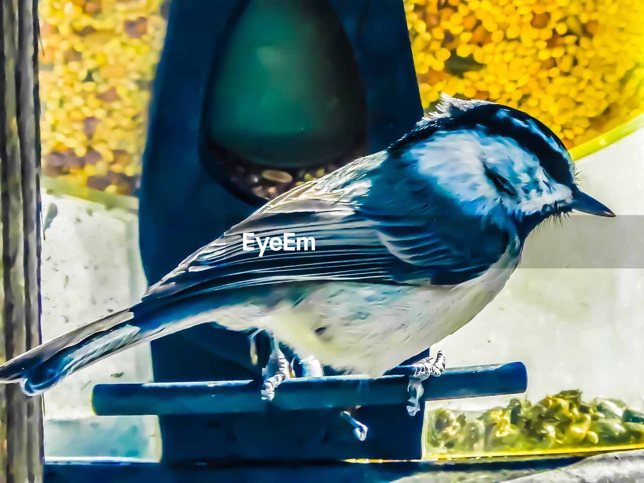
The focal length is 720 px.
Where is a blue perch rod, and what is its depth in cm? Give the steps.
Position in the image: (301, 391)
Endpoints: (92, 400), (527, 381)
Apparent size = sqrt((527 - 92)^2 + (400 - 381)^2) = 435 px
Real size ≈ 8.7 cm
Depth = focal length * real size / apparent size = 720 * 8.7 / 435 = 14.4 cm
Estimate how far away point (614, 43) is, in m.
0.156
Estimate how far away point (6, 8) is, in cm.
14.5
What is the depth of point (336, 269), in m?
0.143
